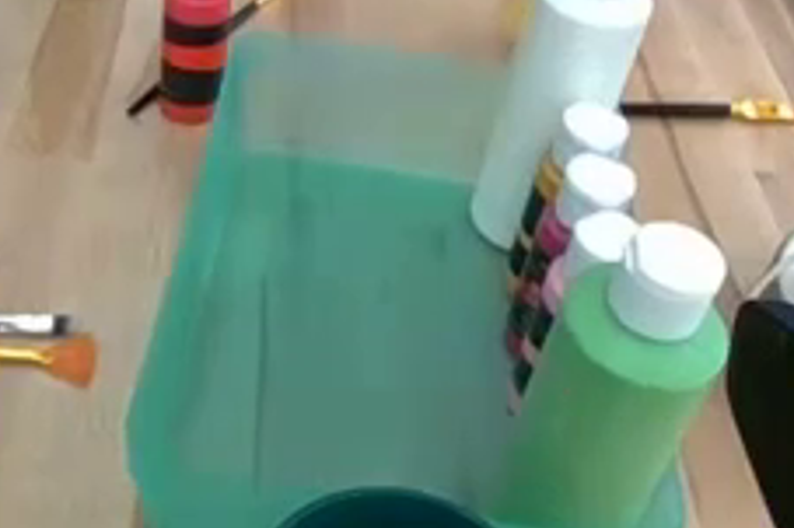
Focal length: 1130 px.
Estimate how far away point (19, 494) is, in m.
0.422
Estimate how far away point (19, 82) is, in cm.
60.6
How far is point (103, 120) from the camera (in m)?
0.591
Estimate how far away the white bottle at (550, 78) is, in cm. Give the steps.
Physical size ≈ 4.5 cm
Opposite edges: (513, 67), (617, 98)
Size in pixels = √((617 − 513)² + (98 − 67)²) = 109 px
Distance from the camera = focal length × physical size ÷ size in pixels = 1130 × 4.5 ÷ 109 = 46.7 cm
